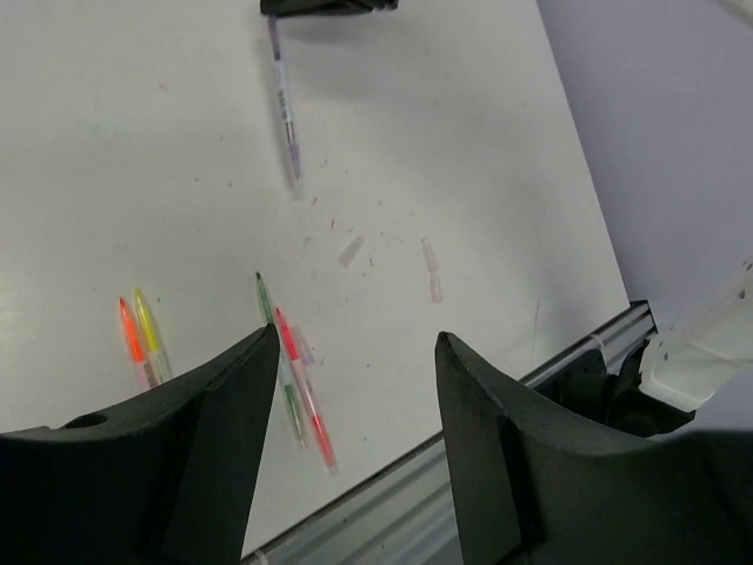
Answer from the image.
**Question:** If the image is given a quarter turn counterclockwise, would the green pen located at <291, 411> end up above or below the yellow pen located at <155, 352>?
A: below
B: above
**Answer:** B

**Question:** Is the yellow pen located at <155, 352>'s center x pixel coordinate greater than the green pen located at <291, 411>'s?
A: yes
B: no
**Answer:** B

